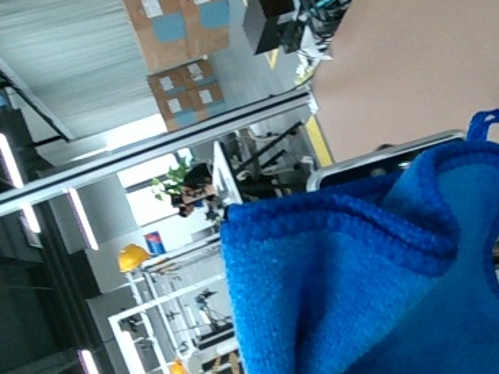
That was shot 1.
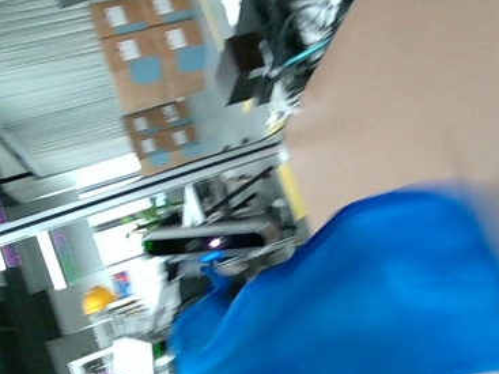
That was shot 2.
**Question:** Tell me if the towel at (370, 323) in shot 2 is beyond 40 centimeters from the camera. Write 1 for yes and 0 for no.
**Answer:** 0

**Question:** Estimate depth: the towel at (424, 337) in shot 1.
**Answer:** 17.0 centimeters.

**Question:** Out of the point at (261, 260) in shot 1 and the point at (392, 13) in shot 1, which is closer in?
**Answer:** The point at (261, 260) in shot 1.

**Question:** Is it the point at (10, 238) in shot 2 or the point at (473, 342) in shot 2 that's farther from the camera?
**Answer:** The point at (10, 238) in shot 2.

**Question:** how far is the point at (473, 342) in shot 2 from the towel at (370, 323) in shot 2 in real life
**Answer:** 6.1 centimeters.

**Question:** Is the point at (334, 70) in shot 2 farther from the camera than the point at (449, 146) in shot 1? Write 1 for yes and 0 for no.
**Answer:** 1

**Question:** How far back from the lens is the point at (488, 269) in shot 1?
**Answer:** 18.0 centimeters.

